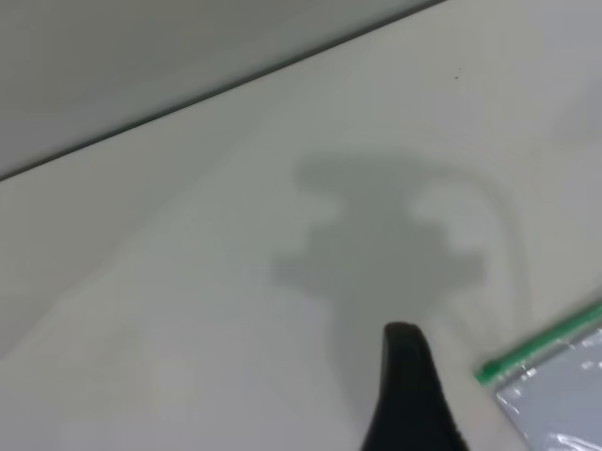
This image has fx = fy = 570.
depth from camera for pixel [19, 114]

That's 18.1 inches.

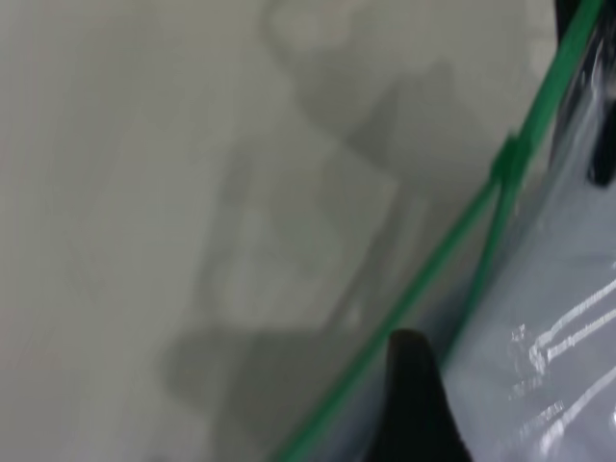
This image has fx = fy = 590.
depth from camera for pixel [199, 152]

That's 11.5 inches.

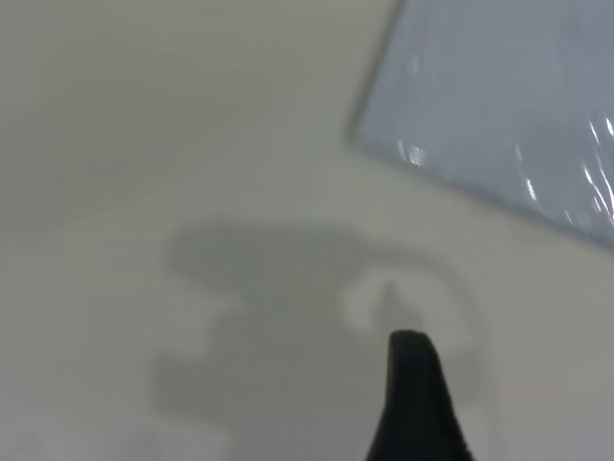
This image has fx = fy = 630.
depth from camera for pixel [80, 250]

That's 12.9 inches.

